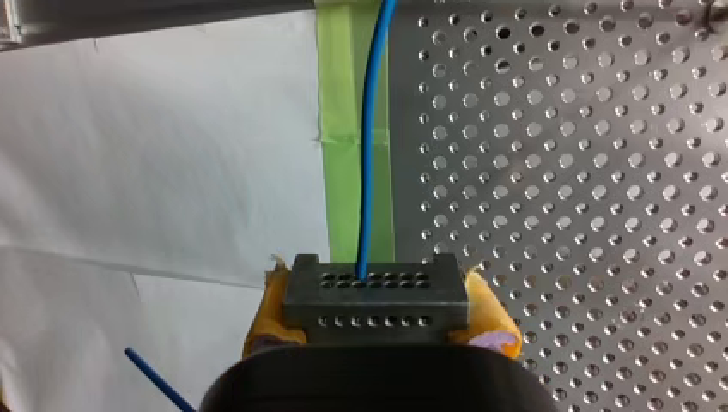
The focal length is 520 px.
Along the viewing direction, how far away is the green tape strip located at 339,129? Roughly is fine.
Answer: about 37 centimetres
Is the gap between the camera and the grey perforated block connector located at 375,297 smaller than 5 centimetres?
Answer: no
How far is the green tape strip located at 339,129 from the grey perforated block connector located at 375,297? Roughly is fine.
Answer: about 26 centimetres
Say the depth of pixel 655,272. Roughly is fine.
Answer: about 33 centimetres
